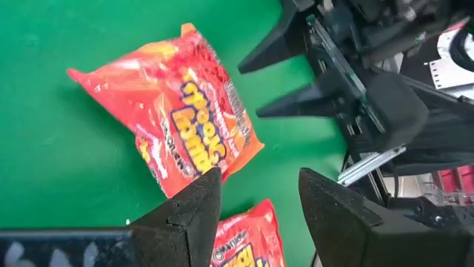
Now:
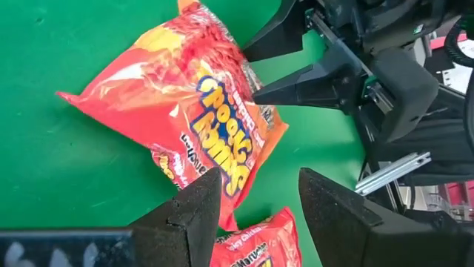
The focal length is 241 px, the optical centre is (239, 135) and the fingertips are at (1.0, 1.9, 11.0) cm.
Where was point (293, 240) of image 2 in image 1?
[273, 228]
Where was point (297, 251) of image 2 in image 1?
[277, 238]
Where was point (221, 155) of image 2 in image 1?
[195, 149]
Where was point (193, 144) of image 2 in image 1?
[171, 132]
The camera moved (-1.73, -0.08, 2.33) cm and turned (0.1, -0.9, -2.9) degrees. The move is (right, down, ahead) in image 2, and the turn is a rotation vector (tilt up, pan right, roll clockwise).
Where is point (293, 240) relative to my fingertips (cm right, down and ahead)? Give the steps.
Match in image 1: (273, 228)
Lens distortion: small
With the camera's turn undone = (273, 228) rotated by (-0.1, 0.9, 2.9) degrees = (272, 230)
Disparity in x = 272 − 293 = -21 px
Pixels from centre = 272 − 239 = 33 px
Depth = (focal length × move right − pixels from centre × move ahead) / disparity = (241 × (-1.73) − 33 × 2.33) / (-21) = (-416.93 − 76.89) / (-21) = -493.82 / (-21) = 23.5 cm
Right of the camera = (x − centre x) × depth / focal length = (293 − 239) × 23.5 / 241 = 5.3 cm
Down from the camera = (y − centre y) × depth / focal length = (240 − 135) × 23.5 / 241 = 10.2 cm
From the fingertips = (right, down, depth) − fingertips = (5.3, 10.2, 23.5) − (1.0, 1.9, 11.0) = (4.3, 8.3, 12.5) cm
Would closing now pinch that exact spot? no
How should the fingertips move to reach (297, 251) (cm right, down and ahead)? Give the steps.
Match in image 1: (277, 238)
Lens distortion: small
With the camera's turn undone = (277, 238) rotated by (-0.1, 0.9, 2.9) degrees = (276, 241)
Disparity in x = 276 − 297 = -21 px
Pixels from centre = 276 − 239 = 37 px
Depth = (focal length × move right − pixels from centre × move ahead) / disparity = (241 × (-1.73) − 37 × 2.33) / (-21) = (-416.93 − 86.21) / (-21) = -503.14 / (-21) = 24.0 cm
Right of the camera = (x − centre x) × depth / focal length = (297 − 239) × 24.0 / 241 = 5.8 cm
Down from the camera = (y − centre y) × depth / focal length = (251 − 135) × 24.0 / 241 = 11.6 cm
From the fingertips = (right, down, depth) − fingertips = (5.8, 11.6, 24.0) − (1.0, 1.9, 11.0) = (4.8, 9.7, 13.0) cm
Would closing now pinch that exact spot? no
